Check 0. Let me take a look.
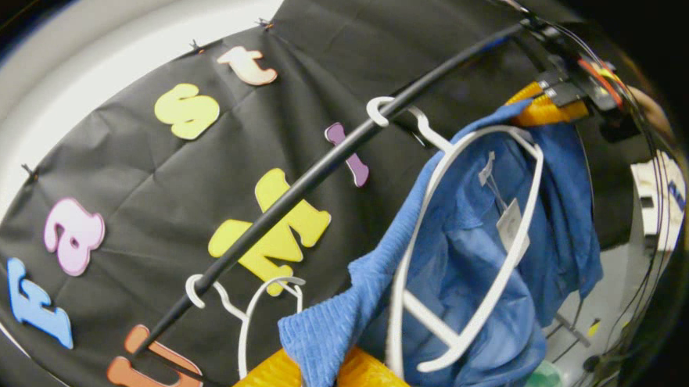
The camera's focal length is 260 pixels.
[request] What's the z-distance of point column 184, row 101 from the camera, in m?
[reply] roughly 0.623 m
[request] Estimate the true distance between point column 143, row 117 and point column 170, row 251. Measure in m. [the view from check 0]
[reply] roughly 0.470 m
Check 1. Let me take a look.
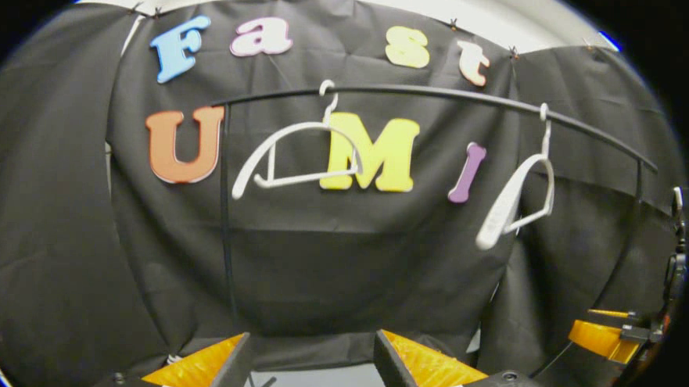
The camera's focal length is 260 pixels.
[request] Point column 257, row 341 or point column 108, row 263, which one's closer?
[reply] point column 108, row 263
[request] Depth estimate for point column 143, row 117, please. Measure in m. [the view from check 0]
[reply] roughly 0.541 m
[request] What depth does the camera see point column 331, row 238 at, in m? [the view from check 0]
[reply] roughly 0.753 m
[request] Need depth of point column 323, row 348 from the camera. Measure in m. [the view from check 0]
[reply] roughly 0.097 m
